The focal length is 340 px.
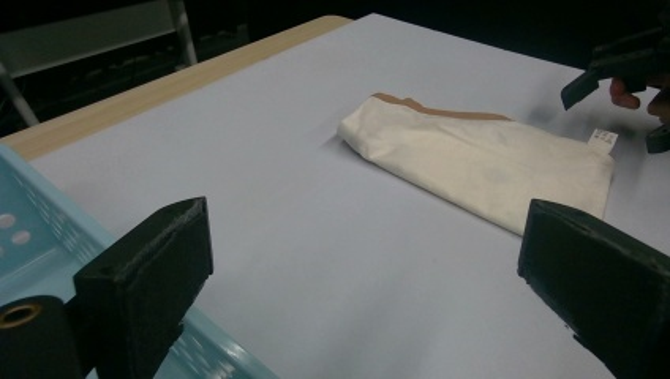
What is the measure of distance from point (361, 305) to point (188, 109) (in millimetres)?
290

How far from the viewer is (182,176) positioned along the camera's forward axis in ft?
0.993

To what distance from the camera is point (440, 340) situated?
208 mm

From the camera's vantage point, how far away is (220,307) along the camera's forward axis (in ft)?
0.710

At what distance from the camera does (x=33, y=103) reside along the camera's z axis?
152.2 centimetres

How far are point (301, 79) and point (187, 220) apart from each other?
0.392m

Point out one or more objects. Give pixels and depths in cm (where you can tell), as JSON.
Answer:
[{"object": "basket", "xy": [48, 229]}, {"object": "cloth", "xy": [482, 158], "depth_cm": 32.7}]

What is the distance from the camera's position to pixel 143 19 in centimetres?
149.6

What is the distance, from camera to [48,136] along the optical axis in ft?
1.200

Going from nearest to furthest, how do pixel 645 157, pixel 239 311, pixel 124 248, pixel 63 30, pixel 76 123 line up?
pixel 124 248
pixel 239 311
pixel 645 157
pixel 76 123
pixel 63 30

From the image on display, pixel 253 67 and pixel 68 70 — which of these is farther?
pixel 68 70

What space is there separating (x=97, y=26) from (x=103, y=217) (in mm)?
1517

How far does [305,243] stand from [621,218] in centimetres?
27.0

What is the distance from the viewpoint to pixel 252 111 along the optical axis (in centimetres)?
38.4

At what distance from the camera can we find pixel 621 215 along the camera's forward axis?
29.4 cm

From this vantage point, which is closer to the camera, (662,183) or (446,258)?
(446,258)

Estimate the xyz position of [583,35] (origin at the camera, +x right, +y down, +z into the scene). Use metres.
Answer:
(0.466, -0.289, 0.637)

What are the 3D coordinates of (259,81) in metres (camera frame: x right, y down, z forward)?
(-0.095, -0.138, 0.434)
